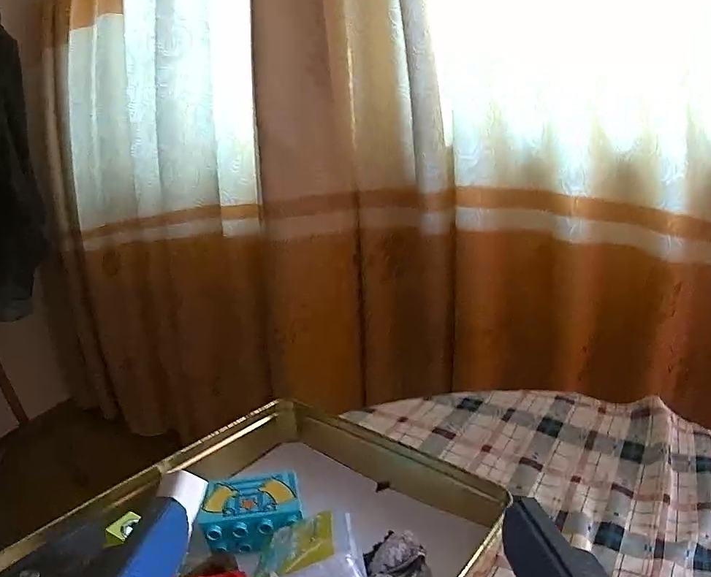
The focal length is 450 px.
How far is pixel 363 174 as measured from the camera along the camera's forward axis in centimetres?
74.8

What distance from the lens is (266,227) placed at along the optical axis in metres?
0.730

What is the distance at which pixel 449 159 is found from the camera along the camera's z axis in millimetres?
652

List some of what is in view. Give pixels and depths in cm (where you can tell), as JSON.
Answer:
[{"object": "clear floss-pick case", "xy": [312, 571]}, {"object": "checked tablecloth", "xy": [668, 534], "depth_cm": 22.6}]

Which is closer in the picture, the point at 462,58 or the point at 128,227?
the point at 462,58

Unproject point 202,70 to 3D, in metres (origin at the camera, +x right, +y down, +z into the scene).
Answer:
(-0.337, -0.515, 0.902)

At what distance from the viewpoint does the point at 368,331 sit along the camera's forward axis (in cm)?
80.0

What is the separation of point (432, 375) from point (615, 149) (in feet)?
1.560

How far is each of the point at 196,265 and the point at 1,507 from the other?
1065mm

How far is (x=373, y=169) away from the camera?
0.739 metres

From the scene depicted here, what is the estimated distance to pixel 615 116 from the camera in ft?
1.776

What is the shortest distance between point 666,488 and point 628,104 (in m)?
0.521

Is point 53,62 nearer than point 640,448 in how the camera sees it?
No

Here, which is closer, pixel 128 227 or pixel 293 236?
pixel 293 236

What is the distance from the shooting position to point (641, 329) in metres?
0.548

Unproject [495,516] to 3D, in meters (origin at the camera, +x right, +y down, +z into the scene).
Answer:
(0.088, 0.135, 0.238)

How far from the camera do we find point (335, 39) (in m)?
0.667

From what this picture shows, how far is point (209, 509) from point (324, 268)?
546 mm
